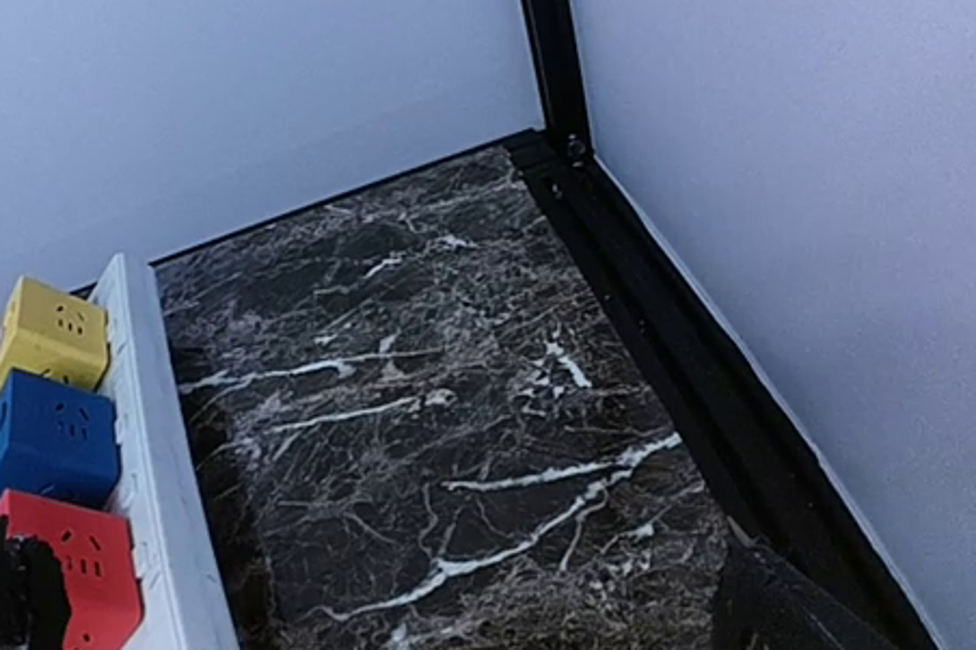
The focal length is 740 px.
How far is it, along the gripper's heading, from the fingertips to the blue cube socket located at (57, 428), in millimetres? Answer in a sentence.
Counting only the direction the gripper points, the blue cube socket located at (57, 428) is ahead of the jaw tips by 188 mm.

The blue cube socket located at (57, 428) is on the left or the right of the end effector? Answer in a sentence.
The side of the gripper that the blue cube socket located at (57, 428) is on is the left.

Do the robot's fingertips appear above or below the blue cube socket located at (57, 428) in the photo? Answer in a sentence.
The robot's fingertips appear below the blue cube socket located at (57, 428) in the photo.

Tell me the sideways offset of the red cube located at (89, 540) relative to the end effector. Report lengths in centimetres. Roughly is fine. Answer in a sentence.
The side-to-side move that centers the gripper on the red cube located at (89, 540) is 14 cm left.

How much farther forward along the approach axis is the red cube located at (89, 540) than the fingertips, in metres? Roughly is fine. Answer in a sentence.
In the gripper's forward direction, the gap from the tips to the red cube located at (89, 540) measures 0.13 m.

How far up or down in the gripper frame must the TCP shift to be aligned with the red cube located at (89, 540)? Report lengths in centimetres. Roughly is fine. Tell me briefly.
Go 16 cm down.

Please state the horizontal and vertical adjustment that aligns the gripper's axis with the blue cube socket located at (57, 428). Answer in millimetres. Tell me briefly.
The gripper should go 171 mm left and 144 mm down.

